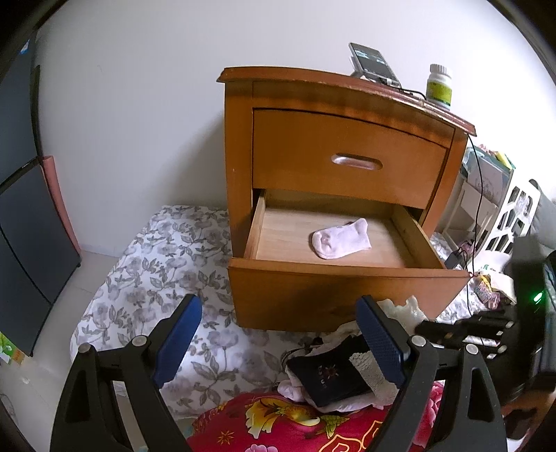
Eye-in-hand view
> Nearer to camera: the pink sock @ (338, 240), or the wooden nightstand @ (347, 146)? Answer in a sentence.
From the camera's viewpoint, the closer of the pink sock @ (338, 240) and the wooden nightstand @ (347, 146) is the wooden nightstand.
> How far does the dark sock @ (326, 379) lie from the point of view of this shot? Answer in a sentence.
The dark sock @ (326, 379) appears at a camera distance of 0.234 metres.
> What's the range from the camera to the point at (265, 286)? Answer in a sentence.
The distance from the camera to the point at (265, 286) comes out to 0.260 metres.
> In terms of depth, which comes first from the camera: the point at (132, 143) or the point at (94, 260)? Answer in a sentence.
Of the two, the point at (132, 143) and the point at (94, 260), the one nearest the camera is the point at (132, 143).
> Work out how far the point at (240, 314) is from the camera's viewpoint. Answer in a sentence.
The estimated depth of the point at (240, 314) from the camera is 0.307 metres.
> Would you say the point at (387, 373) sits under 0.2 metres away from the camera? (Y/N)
Y
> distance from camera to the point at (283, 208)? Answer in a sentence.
The z-distance from the camera to the point at (283, 208) is 0.527 metres.
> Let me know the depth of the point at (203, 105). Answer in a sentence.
The camera sees the point at (203, 105) at a depth of 0.613 metres.
